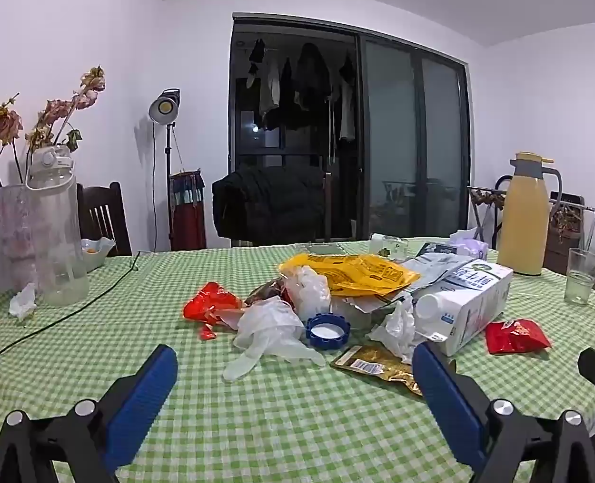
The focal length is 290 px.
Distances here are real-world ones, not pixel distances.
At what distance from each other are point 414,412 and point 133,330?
0.360 meters

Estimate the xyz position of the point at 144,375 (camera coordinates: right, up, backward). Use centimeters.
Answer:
(-5.1, -4.4, -8.1)

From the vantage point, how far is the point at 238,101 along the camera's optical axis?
3366mm

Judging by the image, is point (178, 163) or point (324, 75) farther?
point (324, 75)

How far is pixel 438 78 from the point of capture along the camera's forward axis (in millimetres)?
2320

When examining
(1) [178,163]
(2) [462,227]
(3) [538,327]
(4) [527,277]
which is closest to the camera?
(3) [538,327]

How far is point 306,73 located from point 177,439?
304.8 centimetres

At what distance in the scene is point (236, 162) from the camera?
3629mm

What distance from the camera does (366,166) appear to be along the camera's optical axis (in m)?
2.305

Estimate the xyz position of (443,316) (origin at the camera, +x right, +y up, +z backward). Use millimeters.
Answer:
(160, -79, -283)

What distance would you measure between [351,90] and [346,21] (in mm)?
1099

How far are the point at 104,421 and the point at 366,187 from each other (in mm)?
2420

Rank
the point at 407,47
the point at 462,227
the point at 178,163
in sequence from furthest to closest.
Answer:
the point at 462,227 > the point at 407,47 > the point at 178,163

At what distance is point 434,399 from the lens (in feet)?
0.275

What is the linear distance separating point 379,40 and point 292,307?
2.687m

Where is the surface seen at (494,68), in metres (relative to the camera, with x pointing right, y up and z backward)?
(2.182, 1.999, -2.288)

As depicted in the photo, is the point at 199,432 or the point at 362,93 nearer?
the point at 199,432

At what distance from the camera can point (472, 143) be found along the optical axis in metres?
2.488

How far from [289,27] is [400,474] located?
275.9 cm

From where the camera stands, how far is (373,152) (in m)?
2.314

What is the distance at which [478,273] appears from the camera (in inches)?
14.08

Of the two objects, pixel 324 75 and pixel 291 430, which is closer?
pixel 291 430

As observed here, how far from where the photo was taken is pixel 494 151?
2549 millimetres
